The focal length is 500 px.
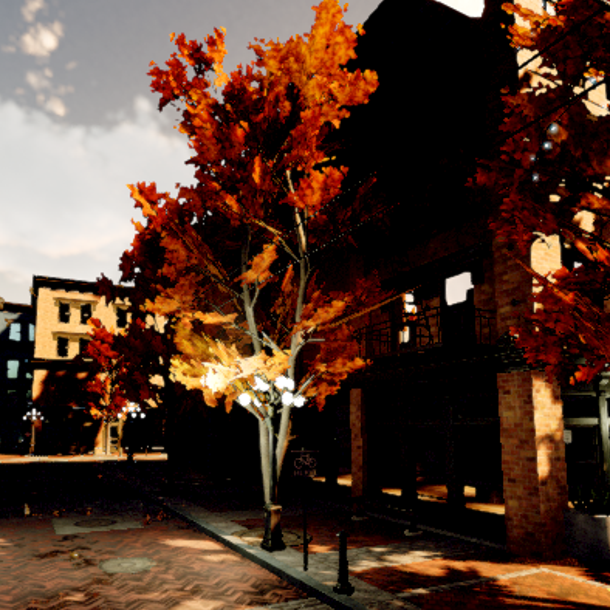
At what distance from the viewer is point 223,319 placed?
11029 millimetres

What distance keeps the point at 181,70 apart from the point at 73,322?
1372 inches

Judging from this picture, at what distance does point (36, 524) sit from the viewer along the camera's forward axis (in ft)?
38.5

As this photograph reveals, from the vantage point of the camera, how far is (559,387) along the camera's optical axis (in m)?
10.2

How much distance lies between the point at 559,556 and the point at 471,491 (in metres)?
9.33

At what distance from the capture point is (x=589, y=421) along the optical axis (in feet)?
35.0

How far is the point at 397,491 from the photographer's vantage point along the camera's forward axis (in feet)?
58.7

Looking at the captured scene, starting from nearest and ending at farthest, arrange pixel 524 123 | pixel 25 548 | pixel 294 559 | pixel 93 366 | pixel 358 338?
1. pixel 524 123
2. pixel 294 559
3. pixel 25 548
4. pixel 358 338
5. pixel 93 366

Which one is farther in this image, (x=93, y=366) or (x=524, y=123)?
(x=93, y=366)

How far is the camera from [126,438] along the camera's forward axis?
137ft

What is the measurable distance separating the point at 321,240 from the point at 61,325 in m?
36.2

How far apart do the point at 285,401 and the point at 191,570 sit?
351 cm

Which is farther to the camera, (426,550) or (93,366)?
(93,366)

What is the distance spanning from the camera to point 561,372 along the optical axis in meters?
8.39

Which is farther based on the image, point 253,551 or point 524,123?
point 253,551

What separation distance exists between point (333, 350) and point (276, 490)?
11.8 ft

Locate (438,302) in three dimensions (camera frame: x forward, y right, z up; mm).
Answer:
(12570, 3181, -35)

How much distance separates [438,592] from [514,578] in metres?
1.65

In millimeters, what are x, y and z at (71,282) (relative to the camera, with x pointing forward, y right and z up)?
(41903, -20468, 1836)

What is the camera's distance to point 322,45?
1000 centimetres

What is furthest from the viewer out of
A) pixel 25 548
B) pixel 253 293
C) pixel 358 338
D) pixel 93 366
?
pixel 93 366

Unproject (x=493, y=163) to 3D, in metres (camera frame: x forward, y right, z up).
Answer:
(8.48, 2.89, 2.14)

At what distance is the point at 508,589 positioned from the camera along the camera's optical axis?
7428mm
